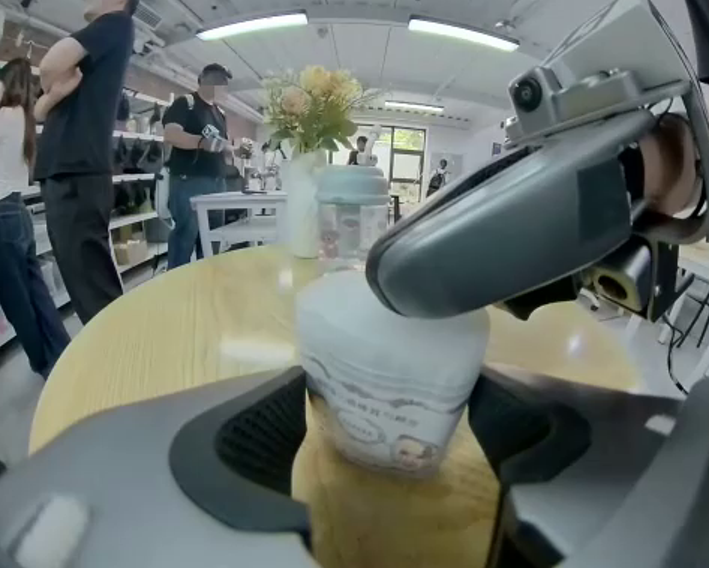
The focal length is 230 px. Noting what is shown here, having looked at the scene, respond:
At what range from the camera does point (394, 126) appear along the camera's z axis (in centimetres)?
450.7

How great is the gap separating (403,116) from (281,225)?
5.013 m

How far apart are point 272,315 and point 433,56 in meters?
4.109

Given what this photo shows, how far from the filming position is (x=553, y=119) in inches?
2.38

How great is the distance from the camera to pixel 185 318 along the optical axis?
0.201 metres

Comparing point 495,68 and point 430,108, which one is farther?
point 430,108

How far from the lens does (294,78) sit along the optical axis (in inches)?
9.04

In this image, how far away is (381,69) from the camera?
285.4 centimetres

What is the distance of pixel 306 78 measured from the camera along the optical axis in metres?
0.225

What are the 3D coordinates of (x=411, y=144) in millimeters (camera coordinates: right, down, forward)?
(1317, -3400, 4731)

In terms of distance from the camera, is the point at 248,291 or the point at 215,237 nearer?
the point at 248,291

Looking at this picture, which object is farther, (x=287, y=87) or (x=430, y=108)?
(x=430, y=108)

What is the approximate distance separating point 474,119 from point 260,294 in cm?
655.7

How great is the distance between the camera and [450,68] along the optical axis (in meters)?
2.464

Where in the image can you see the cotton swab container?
(390, 382)

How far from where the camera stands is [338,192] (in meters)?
0.248

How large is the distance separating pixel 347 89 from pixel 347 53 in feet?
12.580

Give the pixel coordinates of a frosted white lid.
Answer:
(364, 312)

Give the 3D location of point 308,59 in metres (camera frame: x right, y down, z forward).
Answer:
(-0.888, -3.520, 2.590)
